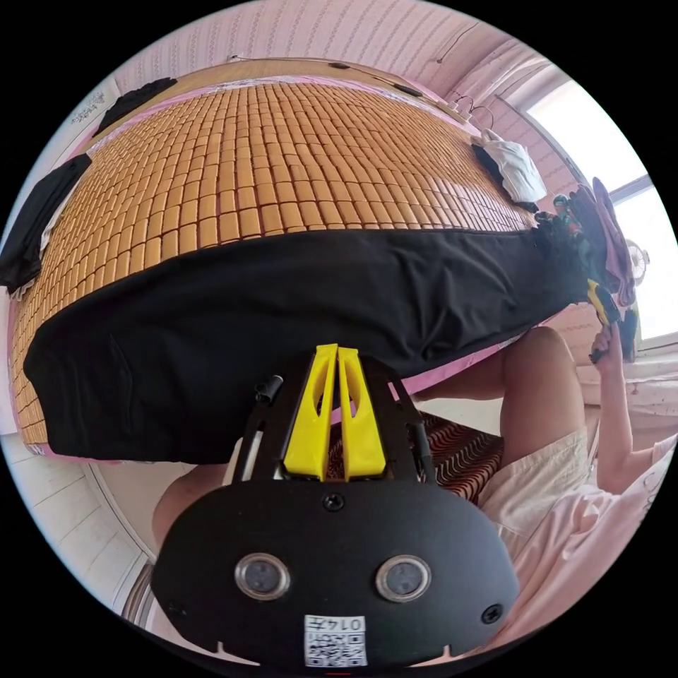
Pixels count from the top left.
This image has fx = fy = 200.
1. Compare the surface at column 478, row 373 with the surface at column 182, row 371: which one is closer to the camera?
the surface at column 182, row 371
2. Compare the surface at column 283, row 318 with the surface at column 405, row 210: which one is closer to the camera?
the surface at column 283, row 318
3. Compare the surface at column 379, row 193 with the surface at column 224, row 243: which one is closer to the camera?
the surface at column 224, row 243
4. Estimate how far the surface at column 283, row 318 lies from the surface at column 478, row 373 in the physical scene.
0.600m
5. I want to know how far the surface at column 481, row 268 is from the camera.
0.283m
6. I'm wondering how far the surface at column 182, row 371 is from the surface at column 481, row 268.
0.455m
